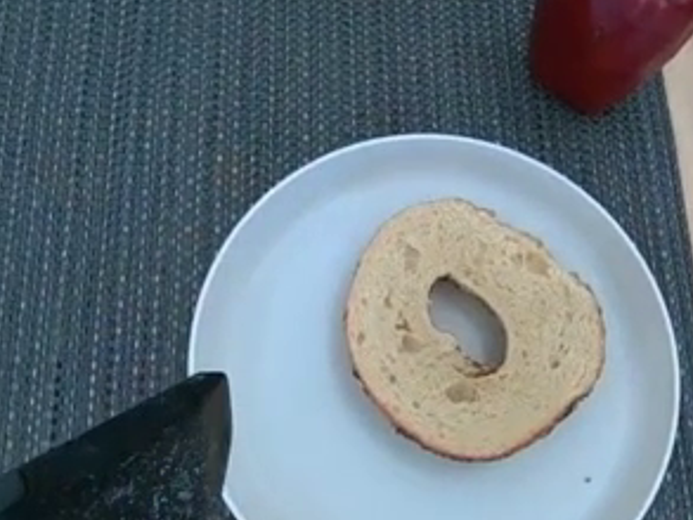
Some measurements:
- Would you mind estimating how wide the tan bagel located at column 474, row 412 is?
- 10.1 cm
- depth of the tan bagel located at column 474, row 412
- 28.8 cm
